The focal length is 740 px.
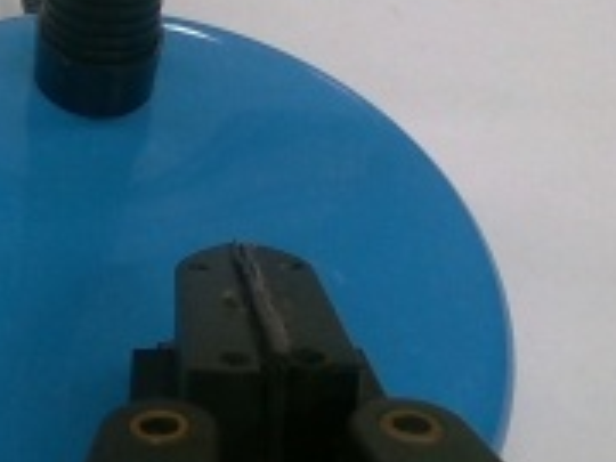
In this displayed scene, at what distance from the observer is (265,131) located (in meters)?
0.154

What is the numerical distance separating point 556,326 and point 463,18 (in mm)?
122

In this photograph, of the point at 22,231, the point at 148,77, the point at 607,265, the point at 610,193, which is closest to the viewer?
the point at 22,231

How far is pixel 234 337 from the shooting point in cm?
8.4

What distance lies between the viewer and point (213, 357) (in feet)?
0.258

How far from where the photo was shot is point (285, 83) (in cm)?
16.6

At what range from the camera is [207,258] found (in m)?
0.106

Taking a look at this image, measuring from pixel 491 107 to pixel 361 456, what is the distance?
0.577 feet

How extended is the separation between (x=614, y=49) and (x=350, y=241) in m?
0.174

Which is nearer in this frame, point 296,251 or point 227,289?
point 227,289

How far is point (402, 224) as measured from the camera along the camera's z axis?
0.148 meters

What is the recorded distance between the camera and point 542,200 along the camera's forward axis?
0.208 m

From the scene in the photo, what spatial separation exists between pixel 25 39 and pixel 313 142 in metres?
0.063

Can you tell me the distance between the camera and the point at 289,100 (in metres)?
0.163

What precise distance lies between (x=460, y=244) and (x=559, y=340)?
42 mm

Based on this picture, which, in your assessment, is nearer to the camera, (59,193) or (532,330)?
(59,193)

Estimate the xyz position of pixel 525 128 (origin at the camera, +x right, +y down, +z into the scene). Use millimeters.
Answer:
(59, -28, 228)

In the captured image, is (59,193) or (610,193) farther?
(610,193)

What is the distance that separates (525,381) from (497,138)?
8.0 centimetres

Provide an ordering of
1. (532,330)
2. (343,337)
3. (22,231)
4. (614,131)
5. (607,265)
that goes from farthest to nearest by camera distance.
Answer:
1. (614,131)
2. (607,265)
3. (532,330)
4. (22,231)
5. (343,337)

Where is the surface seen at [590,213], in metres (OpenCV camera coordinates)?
(0.071, -0.004, 0.211)

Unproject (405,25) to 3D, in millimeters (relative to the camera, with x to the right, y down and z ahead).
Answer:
(29, -63, 248)

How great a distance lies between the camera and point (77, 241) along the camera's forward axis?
0.121 meters
